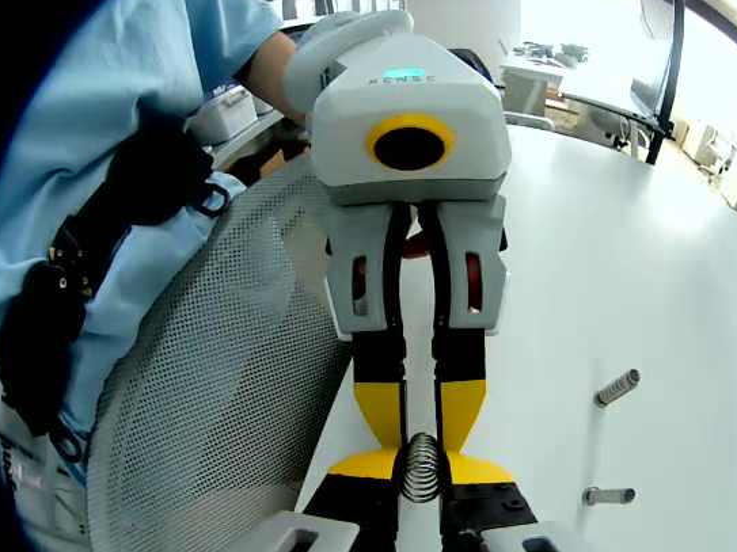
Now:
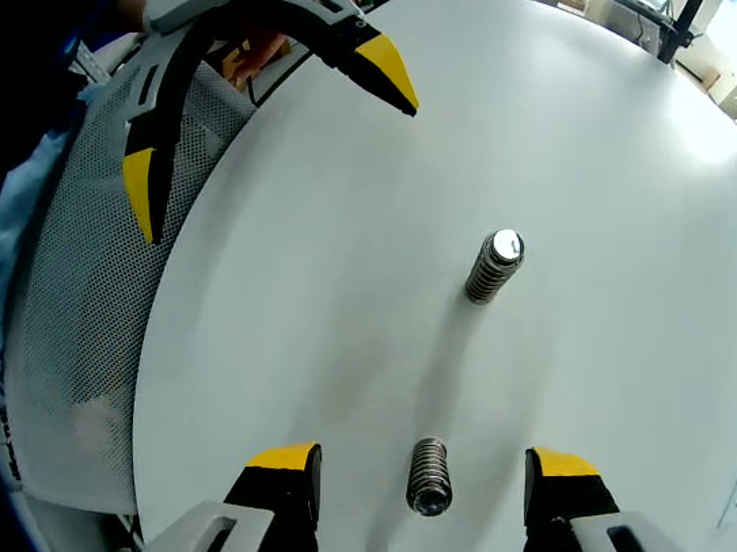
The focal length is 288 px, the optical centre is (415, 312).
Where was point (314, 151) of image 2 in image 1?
hidden
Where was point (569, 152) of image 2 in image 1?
[624, 295]
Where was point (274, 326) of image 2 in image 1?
[479, 437]
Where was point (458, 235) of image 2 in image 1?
[581, 366]
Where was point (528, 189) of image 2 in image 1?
[609, 329]
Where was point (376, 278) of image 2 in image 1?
[543, 399]
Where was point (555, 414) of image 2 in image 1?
[644, 456]
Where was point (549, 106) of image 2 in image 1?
[606, 259]
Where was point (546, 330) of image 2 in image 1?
[632, 411]
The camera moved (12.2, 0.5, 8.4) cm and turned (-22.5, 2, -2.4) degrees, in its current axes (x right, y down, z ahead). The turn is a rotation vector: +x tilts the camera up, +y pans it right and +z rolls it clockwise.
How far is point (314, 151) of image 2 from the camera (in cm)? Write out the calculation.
Same point in image 1: hidden, so can't triangulate
Depth by eye ≈ 17.3 cm
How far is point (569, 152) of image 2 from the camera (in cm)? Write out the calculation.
Same point in image 1: (624, 295)
Lens distortion: too large to triangulate
Depth by eye ≈ 16.8 cm
